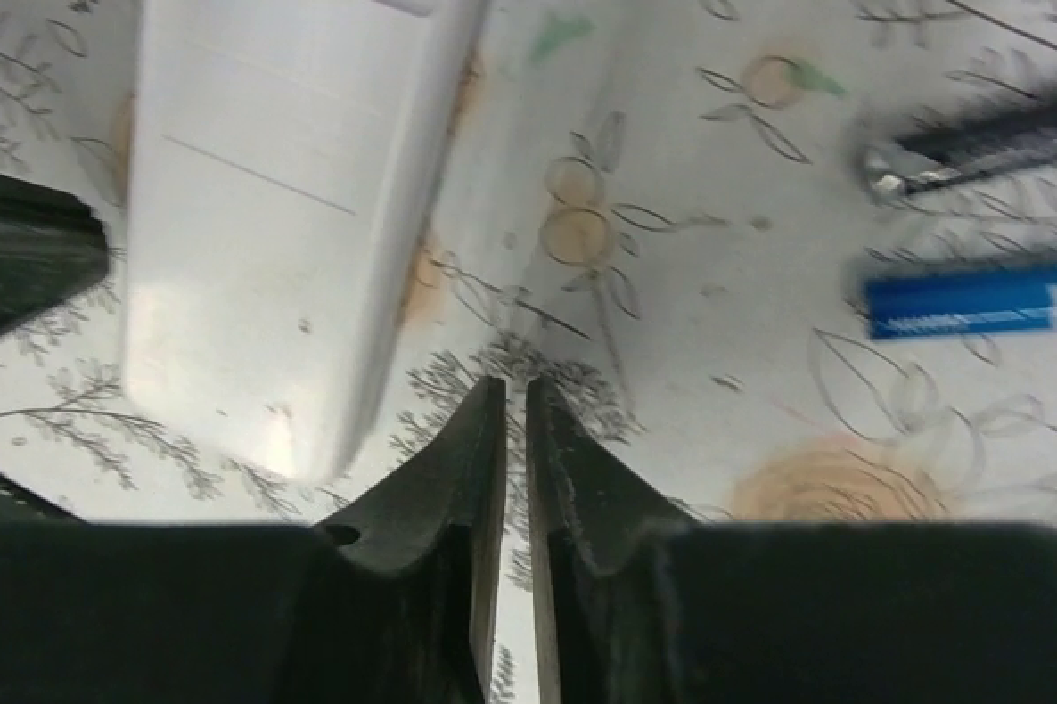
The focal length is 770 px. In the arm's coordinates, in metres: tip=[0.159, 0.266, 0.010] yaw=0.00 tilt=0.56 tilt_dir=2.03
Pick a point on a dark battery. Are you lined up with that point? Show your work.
Dark battery: pixel (1031, 132)
Going straight down, the gripper lands at: (523, 381)
Gap right in the image ≈ 0.077 m
Gap up in the image ≈ 0.054 m
Image right, in the arm's axes = (cos(yaw), sin(yaw)) = (cos(0.00), sin(0.00)) = (1.000, 0.000)
Image up, in the arm's axes = (-sin(yaw), cos(yaw)) = (0.000, 1.000)
Move = gap right × image right + gap up × image up = 0.077 × (1.000, 0.000) + 0.054 × (0.000, 1.000) = (0.077, 0.054) m
Goal = tip + move = (0.159, 0.266) + (0.077, 0.054) = (0.236, 0.320) m
Distance to move = √(0.077² + 0.054²) = 0.094 m
Lined up (within 0.02 m)? 0.094 ≥ 0.02, so no
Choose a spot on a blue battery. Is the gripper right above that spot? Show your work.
Blue battery: pixel (1022, 298)
Going straight down, the gripper lands at: (523, 381)
Gap right in the image ≈ 0.081 m
Gap up in the image ≈ 0.030 m
Image right, in the arm's axes = (cos(yaw), sin(yaw)) = (cos(0.00), sin(0.00)) = (1.000, 0.000)
Image up, in the arm's axes = (-sin(yaw), cos(yaw)) = (0.000, 1.000)
Move = gap right × image right + gap up × image up = 0.081 × (1.000, 0.000) + 0.030 × (0.000, 1.000) = (0.081, 0.030) m
Goal = tip + move = (0.159, 0.266) + (0.081, 0.030) = (0.240, 0.296) m
Distance to move = √(0.081² + 0.030²) = 0.086 m
Lined up (within 0.02 m)? 0.086 ≥ 0.02, so no
